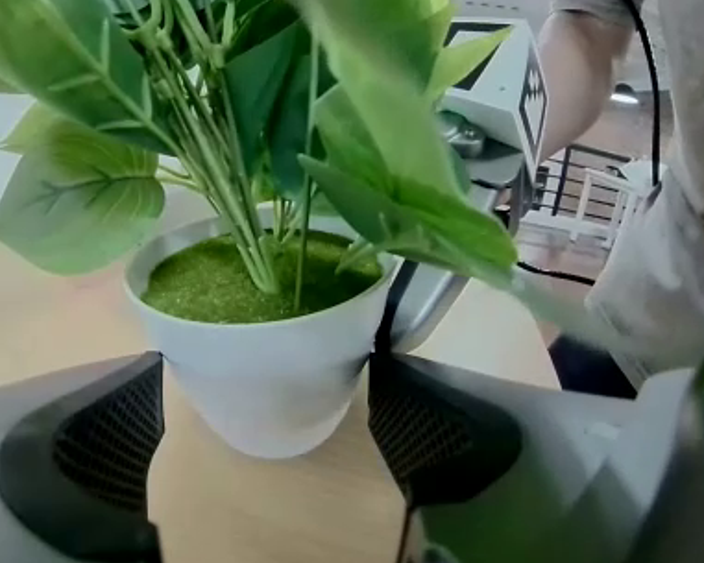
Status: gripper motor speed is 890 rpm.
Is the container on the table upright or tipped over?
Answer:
Upright
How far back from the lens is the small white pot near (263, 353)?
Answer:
6.5 centimeters from the camera.
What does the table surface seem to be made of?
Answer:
It seems to be made of light-coloured wood or a wood-look laminate.
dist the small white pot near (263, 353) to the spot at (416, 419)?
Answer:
It's about 4.3 centimeters.
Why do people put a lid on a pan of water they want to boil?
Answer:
A lid traps heat and steam, so the water boils faster.
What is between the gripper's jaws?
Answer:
A white plant pot
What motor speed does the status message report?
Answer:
The reported gripper motor speed is 890 rpm.
